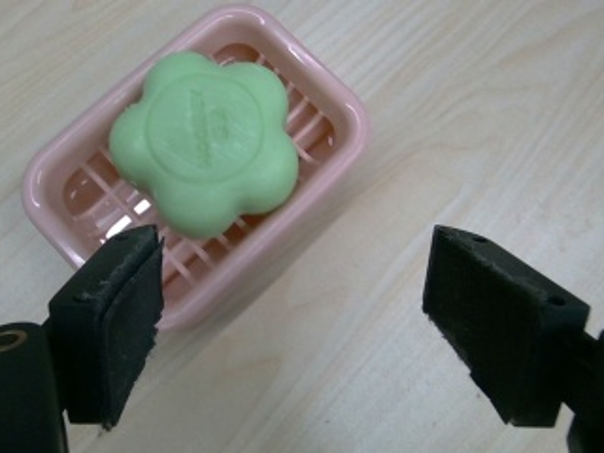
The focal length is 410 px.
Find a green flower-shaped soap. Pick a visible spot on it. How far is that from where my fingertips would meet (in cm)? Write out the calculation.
Where the fingertips would meet: at (295, 250), depth: about 11.2 cm
Green flower-shaped soap: at (201, 146), depth: about 13.3 cm
Forward = object depth - fingertip depth = 13.3 - 11.2 = 2.1 cm
Right of the fingertips: about -2.9 cm
Down from the fingertips: about -3.3 cm
Distance = sqrt(forward^2 + right^2 + down^2) = sqrt(2.1^2 + (-2.9)^2 + (-3.3)^2) = 4.9 cm
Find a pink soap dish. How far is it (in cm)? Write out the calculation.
Position in the image: (83, 204)
Opposite edges: (122, 81), (273, 247)
Span in the image = sqrt((273 - 122)^2 + (247 - 81)^2) = 224 px
True span: about 8.7 cm
Depth = focal length * true span / span in the image = 410 * 8.7 / 224 = 15.9 cm
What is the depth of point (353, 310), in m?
0.178
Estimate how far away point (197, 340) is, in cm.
17.3
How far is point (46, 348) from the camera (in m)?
0.063
